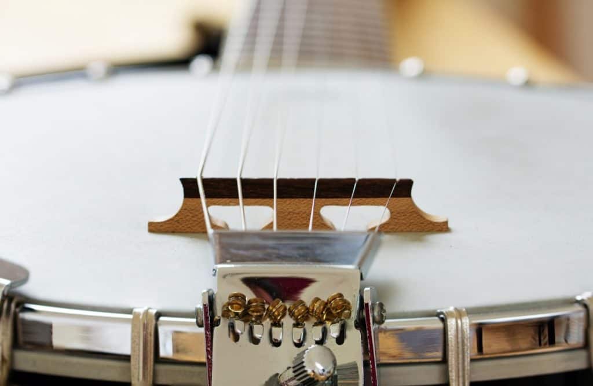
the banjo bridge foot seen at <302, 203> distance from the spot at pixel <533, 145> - 123 millimetres
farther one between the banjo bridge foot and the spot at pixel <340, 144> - the spot at pixel <340, 144>
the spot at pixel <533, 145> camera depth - 372 millimetres
